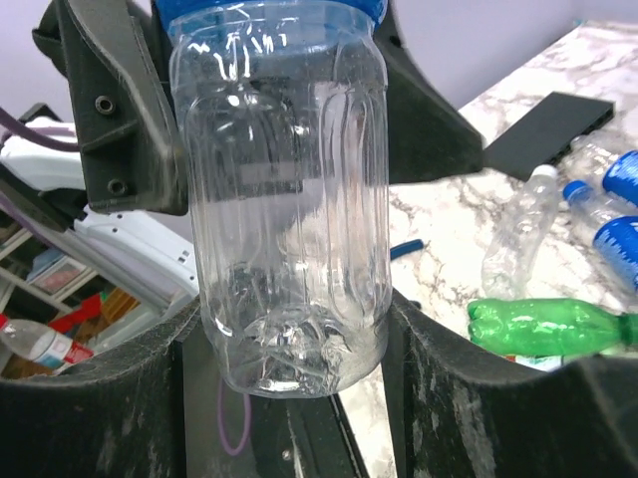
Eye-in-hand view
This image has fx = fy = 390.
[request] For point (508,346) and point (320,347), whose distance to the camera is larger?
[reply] point (508,346)
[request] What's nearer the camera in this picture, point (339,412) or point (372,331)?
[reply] point (372,331)
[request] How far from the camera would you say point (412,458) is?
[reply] 0.089 meters
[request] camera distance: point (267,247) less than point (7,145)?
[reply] yes
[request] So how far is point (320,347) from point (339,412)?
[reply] 0.428 meters
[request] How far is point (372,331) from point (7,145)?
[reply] 0.444 meters
